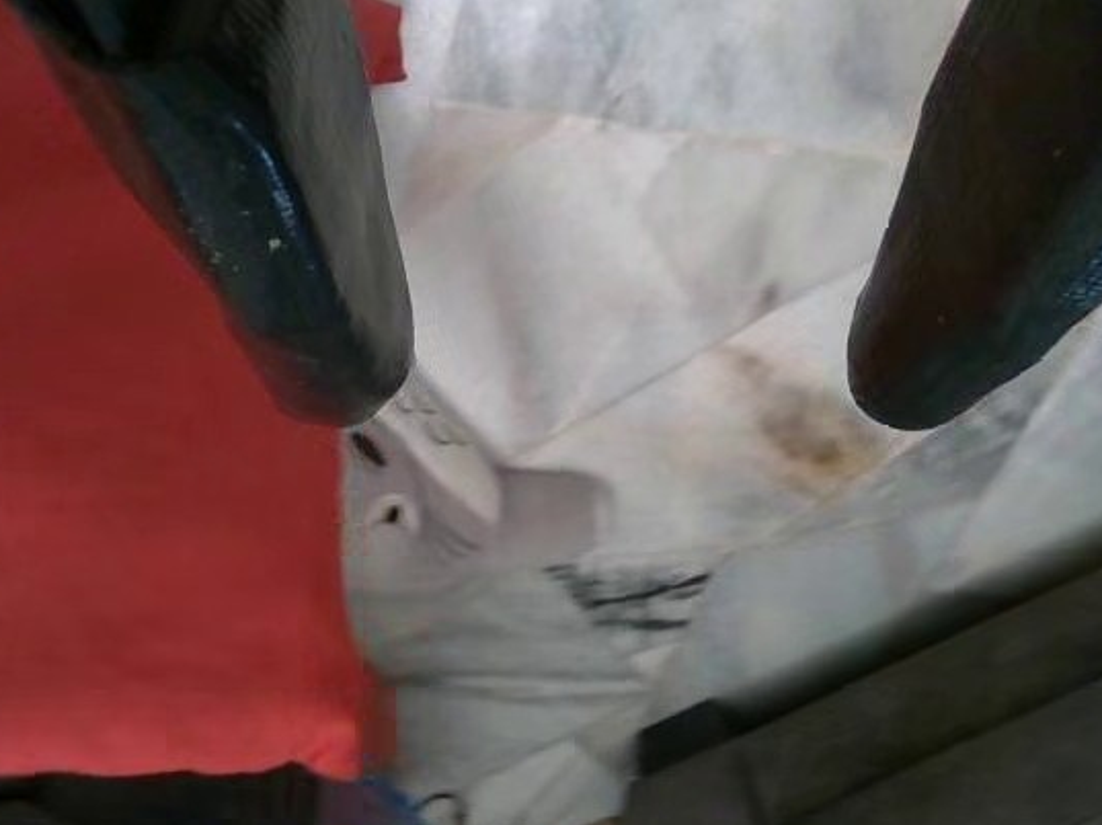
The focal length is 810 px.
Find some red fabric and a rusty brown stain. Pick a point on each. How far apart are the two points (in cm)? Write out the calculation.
Red fabric: at (165, 633), depth: about 27.1 cm
Rusty brown stain: at (821, 444), depth: about 90.6 cm
Difference across the image: about 42.2 cm
Depth difference = 90.6 - 27.1 = 63.5 cm
Distance = sqrt(difference across the image^2 + depth difference^2) = sqrt(42.2^2 + 63.5^2) = 76.2 cm
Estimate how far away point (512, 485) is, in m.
0.87
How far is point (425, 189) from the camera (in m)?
0.72
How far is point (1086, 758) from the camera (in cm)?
79.8
